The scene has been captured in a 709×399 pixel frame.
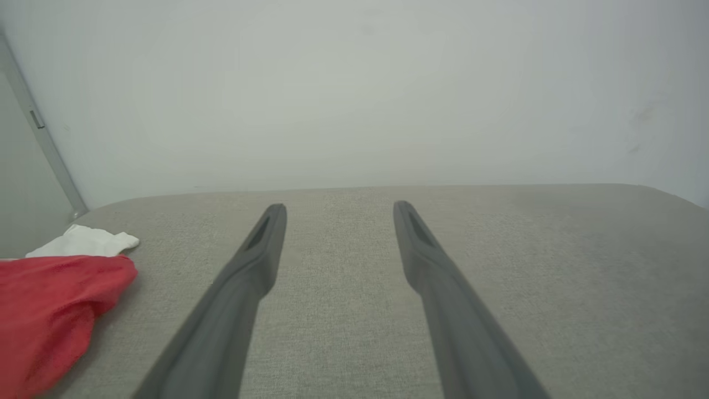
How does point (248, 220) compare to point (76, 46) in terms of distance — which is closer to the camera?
point (248, 220)

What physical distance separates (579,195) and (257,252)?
576mm

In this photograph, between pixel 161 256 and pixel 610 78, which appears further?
pixel 610 78

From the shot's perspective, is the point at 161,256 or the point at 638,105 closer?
the point at 161,256

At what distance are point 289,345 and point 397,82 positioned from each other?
1.666ft

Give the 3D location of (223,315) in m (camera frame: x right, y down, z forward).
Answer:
(-0.030, 0.029, 0.063)

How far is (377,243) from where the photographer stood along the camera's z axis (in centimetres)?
32.6

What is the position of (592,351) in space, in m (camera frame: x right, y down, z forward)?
(0.199, 0.133, 0.212)

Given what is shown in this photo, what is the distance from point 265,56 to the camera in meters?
0.51

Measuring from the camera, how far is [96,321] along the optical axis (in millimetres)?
230

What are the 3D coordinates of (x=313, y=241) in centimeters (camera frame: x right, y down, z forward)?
(-4.7, 6.1, 32.9)

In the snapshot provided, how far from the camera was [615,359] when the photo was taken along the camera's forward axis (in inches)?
8.10

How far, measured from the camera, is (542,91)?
593 mm

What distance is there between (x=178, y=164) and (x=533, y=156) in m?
0.84

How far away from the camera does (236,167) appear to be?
1.996 ft

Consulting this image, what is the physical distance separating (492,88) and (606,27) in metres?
0.27

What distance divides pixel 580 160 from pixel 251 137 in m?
0.82

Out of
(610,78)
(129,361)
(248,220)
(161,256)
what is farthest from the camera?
(610,78)

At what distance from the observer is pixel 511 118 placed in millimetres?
616

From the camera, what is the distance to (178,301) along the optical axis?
250 millimetres

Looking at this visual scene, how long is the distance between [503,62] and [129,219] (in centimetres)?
72.9

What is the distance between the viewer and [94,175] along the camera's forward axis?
23.17 inches

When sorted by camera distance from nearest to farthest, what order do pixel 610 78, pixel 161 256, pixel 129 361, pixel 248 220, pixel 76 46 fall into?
1. pixel 129 361
2. pixel 161 256
3. pixel 248 220
4. pixel 76 46
5. pixel 610 78
